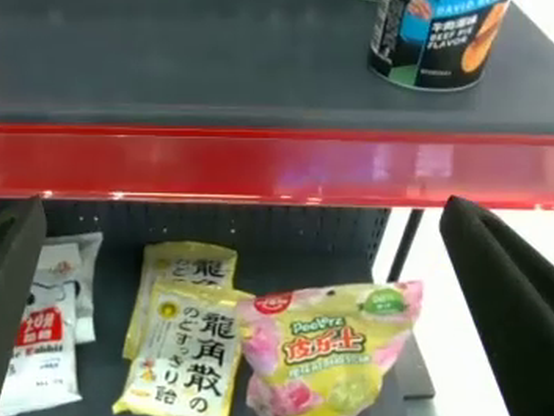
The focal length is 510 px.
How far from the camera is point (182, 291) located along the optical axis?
664mm

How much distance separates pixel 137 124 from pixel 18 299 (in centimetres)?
17.8

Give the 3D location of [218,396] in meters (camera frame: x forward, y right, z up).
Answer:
(0.581, -0.066, -0.217)

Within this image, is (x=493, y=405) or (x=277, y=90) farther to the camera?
(x=493, y=405)

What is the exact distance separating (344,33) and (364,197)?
132 millimetres

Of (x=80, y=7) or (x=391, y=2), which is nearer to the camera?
(x=391, y=2)

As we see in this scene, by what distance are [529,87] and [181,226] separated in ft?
1.674

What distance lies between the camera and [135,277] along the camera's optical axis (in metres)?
0.705

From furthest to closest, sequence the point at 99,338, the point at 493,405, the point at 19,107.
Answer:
1. the point at 493,405
2. the point at 99,338
3. the point at 19,107

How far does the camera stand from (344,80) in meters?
0.306

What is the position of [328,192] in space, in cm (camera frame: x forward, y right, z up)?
(28.2, 2.7, 0.8)

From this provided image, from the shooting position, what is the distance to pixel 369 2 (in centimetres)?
40.4

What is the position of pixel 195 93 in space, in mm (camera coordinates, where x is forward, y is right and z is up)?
(284, -45, 63)

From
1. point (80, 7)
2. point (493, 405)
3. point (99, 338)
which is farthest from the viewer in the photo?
point (493, 405)

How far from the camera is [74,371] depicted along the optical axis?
23.10 inches

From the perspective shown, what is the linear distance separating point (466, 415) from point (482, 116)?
1.153 meters

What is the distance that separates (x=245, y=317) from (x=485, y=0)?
0.316 m

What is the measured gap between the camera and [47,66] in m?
0.303

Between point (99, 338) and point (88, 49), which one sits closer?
point (88, 49)

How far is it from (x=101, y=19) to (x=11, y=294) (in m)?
0.316

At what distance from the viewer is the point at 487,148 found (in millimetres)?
284

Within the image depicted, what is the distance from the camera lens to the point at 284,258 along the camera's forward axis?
76.1 centimetres

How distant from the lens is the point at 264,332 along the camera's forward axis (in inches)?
19.41
